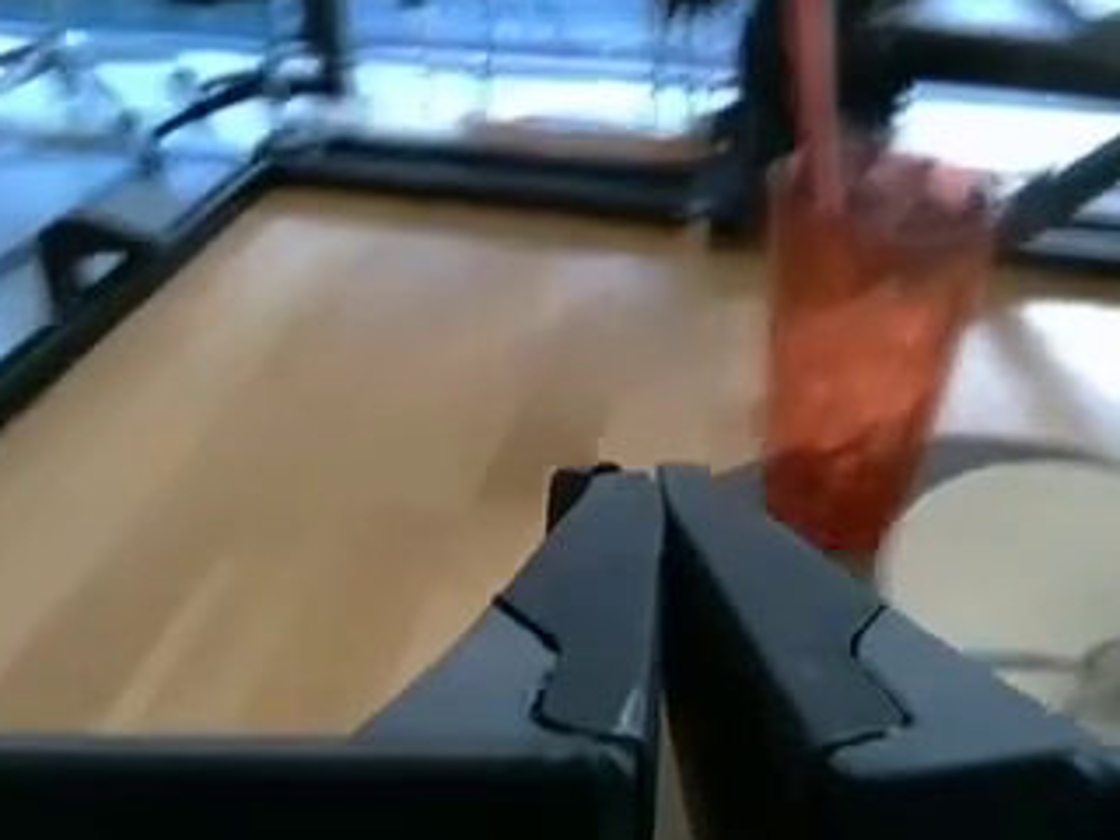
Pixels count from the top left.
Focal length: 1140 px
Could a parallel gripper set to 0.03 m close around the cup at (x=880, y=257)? no
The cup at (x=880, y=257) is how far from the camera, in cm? 42.9 cm
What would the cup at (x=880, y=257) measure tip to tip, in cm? 16.9 cm
